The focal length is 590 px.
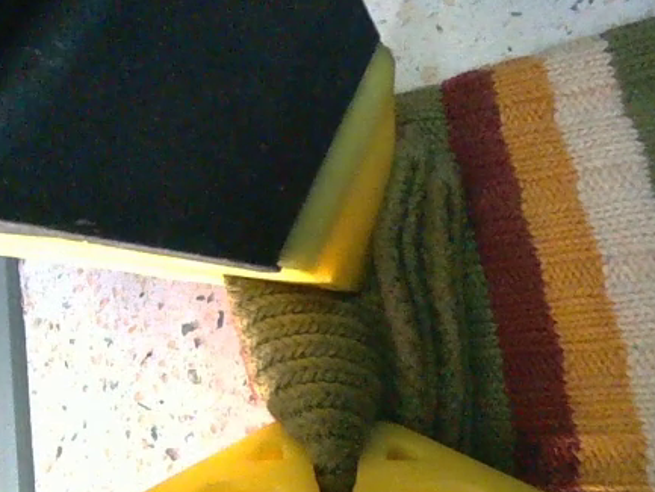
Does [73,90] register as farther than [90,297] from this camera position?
No

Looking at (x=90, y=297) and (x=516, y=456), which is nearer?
(x=516, y=456)

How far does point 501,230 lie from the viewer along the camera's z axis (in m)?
0.097

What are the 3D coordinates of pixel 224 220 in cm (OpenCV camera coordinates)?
(-1.1, -0.3, 6.4)

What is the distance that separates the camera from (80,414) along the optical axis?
0.160m

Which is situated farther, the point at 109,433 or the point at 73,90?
the point at 109,433

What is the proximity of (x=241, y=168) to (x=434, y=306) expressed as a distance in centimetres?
4.6

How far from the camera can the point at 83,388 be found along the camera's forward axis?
0.161m

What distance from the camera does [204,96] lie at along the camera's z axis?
0.061 metres

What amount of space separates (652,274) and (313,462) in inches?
2.17

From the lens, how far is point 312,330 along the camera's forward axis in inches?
3.56

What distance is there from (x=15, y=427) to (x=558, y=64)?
17.5 centimetres

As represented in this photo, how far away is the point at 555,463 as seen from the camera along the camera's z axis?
88mm

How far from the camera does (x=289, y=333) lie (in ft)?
0.297

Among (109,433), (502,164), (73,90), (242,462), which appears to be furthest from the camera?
(109,433)

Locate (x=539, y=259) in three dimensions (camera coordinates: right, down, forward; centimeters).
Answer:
(3.4, 0.2, 9.3)

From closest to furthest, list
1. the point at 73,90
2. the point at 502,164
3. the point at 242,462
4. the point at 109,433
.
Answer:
the point at 73,90 → the point at 242,462 → the point at 502,164 → the point at 109,433

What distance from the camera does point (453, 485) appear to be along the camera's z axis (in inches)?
2.80

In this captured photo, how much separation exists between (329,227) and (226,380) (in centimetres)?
6.9

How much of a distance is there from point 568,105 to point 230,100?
5.9 cm

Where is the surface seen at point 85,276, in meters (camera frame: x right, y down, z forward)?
(-0.068, 0.008, 0.167)

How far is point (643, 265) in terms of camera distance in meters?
0.086

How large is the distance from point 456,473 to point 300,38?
0.185ft
